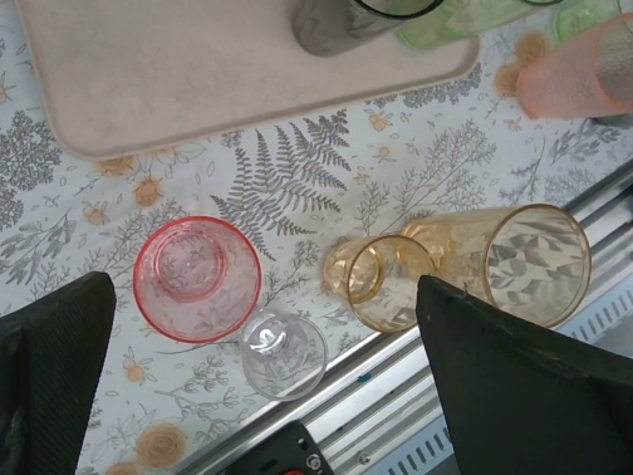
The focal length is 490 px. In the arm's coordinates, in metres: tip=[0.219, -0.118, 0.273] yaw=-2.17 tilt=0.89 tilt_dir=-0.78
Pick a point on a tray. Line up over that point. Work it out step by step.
Tray: pixel (156, 19)
Spot straight below the gripper: (198, 244)
Gap right in the image ≈ -0.035 m
Gap up in the image ≈ 0.181 m
Image right, in the arm's axes = (cos(yaw), sin(yaw)) = (cos(-2.17), sin(-2.17)) = (-0.564, -0.826)
Image up, in the arm's axes = (-sin(yaw), cos(yaw)) = (0.826, -0.564)
Move = gap right × image right + gap up × image up = -0.035 × (-0.564, -0.826) + 0.181 × (0.826, -0.564) = (0.169, -0.073) m
Goal = tip + move = (0.219, -0.118) + (0.169, -0.073) = (0.388, -0.191) m
Length of the move = √(0.169² + (-0.073)²) = 0.184 m
Lined up to begin with (within 0.02 m)? 0.184 ≥ 0.02, so no
